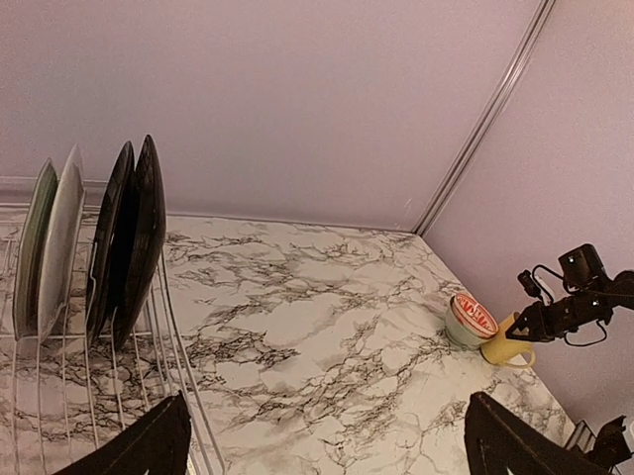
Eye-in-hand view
[request] What horizontal-and-vertical displacement aligns the gripper with the rack near (71, 395)? [centimetres] Answer in JSON. Count left and up as positive.
[reply] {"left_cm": 27.4, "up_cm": -17.3}
[request] What's the forward offset of the rack near (71, 395) from the fingertips along the tool axis? [centimetres] Answer in JSON.
[reply] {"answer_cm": 11.0}
[request] What is the depth value of the plate near (60, 242)? [centimetres] Answer in JSON.
[reply] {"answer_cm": 21.3}
[request] Where is the plate near (60, 242) left-right relative to the gripper fingers, and how far? [centimetres] Answer in JSON. Positive means left.
[reply] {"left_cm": 21.3}
